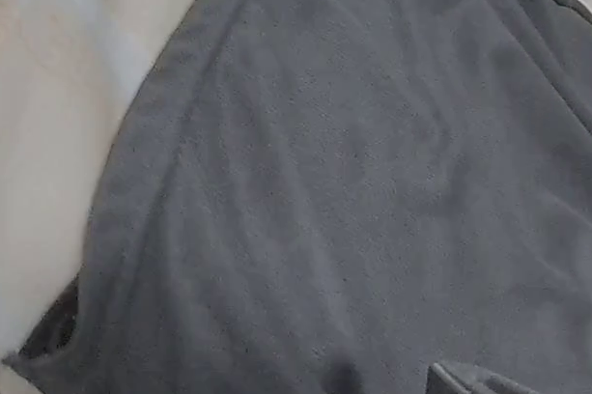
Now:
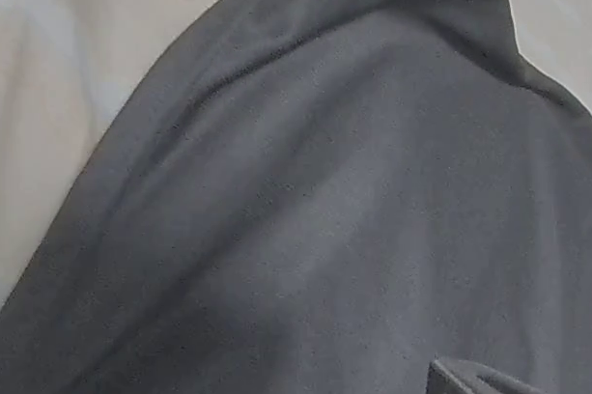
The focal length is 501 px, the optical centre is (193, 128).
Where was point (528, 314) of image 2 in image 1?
[590, 181]
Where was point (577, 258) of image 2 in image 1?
out of view
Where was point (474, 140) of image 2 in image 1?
[513, 22]
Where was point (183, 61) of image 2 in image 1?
out of view
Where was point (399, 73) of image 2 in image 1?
out of view
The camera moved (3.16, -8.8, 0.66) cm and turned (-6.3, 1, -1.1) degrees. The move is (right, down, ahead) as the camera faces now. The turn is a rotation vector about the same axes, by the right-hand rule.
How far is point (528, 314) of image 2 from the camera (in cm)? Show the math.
In image 1: (590, 181)
Lens distortion: too large to triangulate
Depth by eye ≈ 21.8 cm
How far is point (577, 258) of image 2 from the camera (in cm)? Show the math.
In image 1: out of view, so can't triangulate
Depth by eye ≈ 25.3 cm
